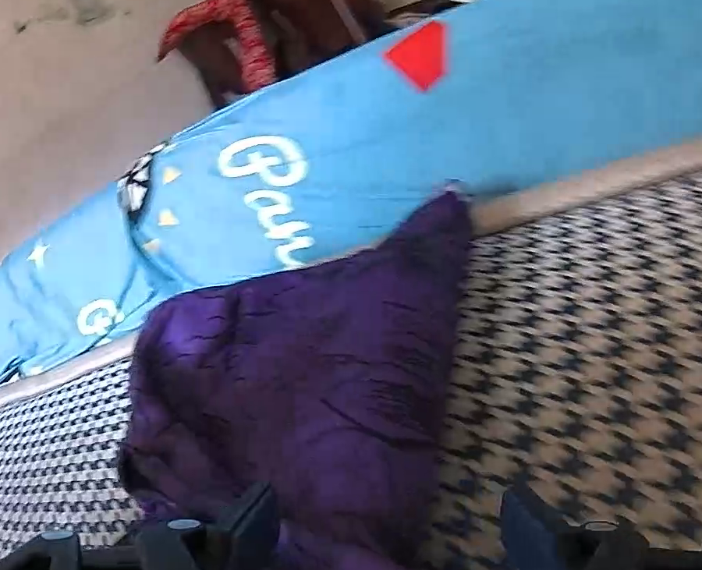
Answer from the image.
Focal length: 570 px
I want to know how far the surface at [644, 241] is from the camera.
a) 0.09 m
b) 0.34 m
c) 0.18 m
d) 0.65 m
b
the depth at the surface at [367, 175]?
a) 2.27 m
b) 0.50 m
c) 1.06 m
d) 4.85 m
b
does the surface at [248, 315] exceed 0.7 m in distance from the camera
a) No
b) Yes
a
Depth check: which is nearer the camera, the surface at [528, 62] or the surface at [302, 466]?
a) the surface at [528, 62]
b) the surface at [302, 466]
b
